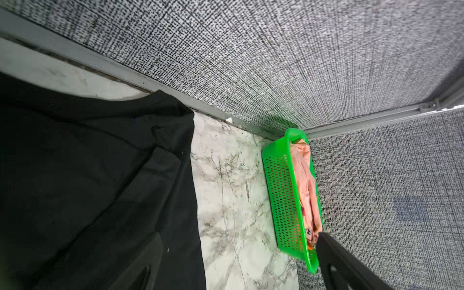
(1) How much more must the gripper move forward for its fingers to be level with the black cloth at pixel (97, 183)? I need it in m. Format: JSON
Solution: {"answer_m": 0.062}
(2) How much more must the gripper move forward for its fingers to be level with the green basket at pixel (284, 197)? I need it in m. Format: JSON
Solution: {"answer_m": 0.270}
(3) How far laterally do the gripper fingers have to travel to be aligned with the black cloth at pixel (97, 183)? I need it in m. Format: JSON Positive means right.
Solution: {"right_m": -0.134}
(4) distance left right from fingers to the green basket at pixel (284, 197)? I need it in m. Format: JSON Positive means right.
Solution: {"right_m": 0.127}
